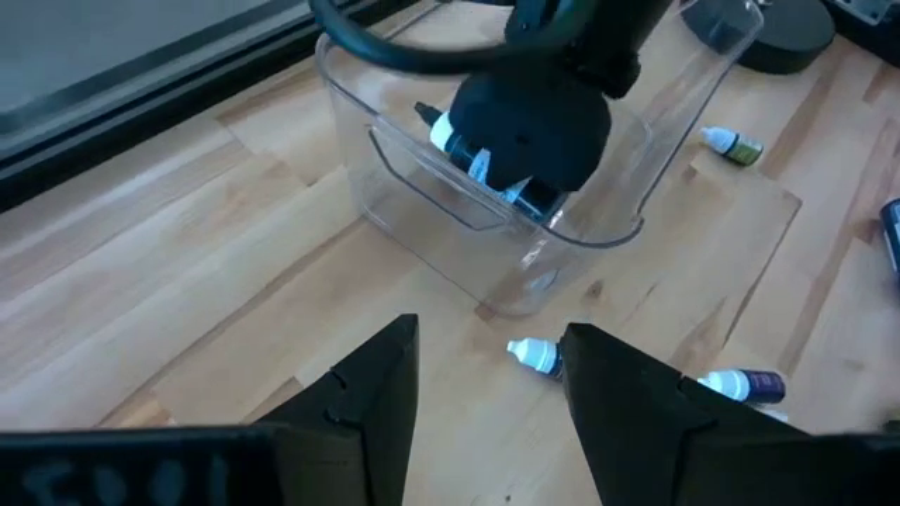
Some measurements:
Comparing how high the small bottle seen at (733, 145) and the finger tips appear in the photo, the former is higher.
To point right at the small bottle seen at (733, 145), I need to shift 8.4 inches right and 0.6 inches up.
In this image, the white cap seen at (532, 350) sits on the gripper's right.
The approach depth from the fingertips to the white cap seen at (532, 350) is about 4.9 inches.
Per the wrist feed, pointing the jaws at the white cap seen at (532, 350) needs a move down.
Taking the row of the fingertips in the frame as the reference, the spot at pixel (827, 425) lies below it.
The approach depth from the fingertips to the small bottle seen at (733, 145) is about 10.9 inches.
